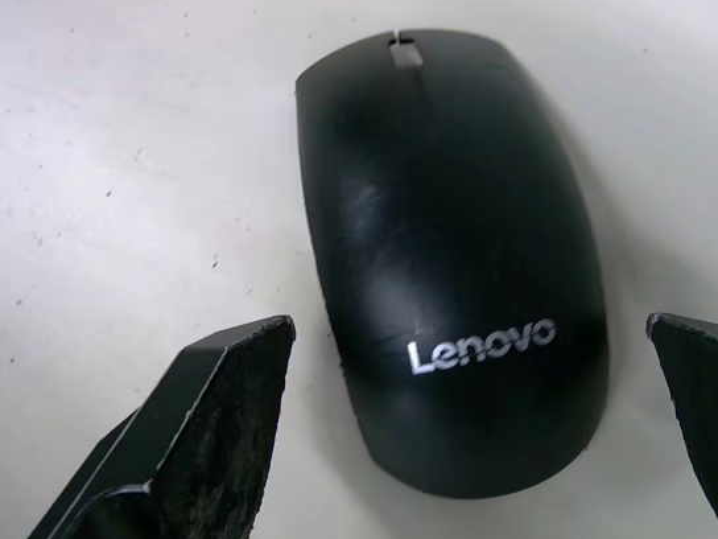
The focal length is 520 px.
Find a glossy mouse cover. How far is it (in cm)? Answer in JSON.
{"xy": [450, 223], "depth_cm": 10.1}
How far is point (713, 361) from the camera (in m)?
0.077
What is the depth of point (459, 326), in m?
0.094
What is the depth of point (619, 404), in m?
0.104
